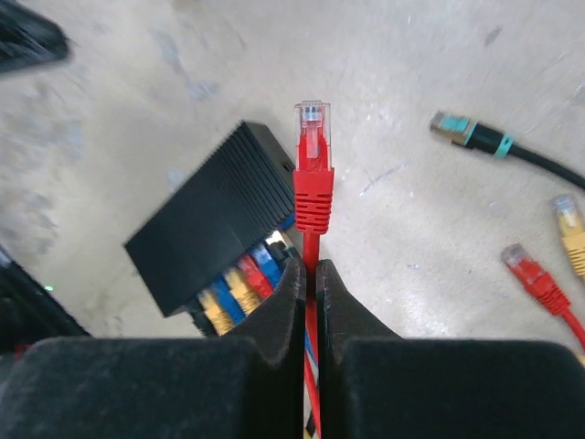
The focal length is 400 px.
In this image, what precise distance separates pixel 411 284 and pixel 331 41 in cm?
16.0

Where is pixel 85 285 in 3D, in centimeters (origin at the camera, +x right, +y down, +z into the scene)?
(-18.8, 6.0, 37.0)

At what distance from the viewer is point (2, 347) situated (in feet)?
1.237

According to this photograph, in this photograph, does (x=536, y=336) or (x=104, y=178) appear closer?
(x=536, y=336)

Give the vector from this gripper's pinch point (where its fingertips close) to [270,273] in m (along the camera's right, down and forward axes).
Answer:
(-0.022, 0.007, 0.116)

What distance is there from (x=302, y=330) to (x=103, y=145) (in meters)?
0.310

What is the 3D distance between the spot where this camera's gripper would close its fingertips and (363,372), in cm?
11.6

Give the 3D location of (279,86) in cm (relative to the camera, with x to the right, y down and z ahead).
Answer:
(-0.8, -8.8, 26.4)

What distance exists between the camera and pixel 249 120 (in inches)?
10.87

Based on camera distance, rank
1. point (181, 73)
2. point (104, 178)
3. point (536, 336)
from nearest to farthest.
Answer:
point (536, 336)
point (181, 73)
point (104, 178)

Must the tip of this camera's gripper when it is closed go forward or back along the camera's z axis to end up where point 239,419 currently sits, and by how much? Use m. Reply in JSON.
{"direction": "back", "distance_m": 0.117}

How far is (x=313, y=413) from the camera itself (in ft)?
0.284

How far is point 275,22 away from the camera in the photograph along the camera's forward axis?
25.9 cm

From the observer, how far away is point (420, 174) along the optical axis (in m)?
0.234

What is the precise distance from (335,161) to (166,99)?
0.140 metres

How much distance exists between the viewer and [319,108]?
0.130 m

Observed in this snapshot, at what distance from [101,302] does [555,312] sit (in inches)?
13.86

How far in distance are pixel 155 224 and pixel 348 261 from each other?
139 millimetres

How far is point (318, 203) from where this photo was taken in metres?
0.135

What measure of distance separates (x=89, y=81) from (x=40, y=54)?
0.662 feet

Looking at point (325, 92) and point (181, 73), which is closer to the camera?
point (325, 92)

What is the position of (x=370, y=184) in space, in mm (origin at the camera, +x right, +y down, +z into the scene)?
(49, -22, 248)

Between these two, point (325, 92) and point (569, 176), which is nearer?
point (569, 176)

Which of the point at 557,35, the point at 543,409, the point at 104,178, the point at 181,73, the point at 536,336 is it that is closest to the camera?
the point at 543,409

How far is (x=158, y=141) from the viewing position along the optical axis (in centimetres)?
31.1

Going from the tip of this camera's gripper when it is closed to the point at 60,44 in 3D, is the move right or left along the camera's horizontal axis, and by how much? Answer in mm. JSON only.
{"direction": "left", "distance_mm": 94}

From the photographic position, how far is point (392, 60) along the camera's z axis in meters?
0.232
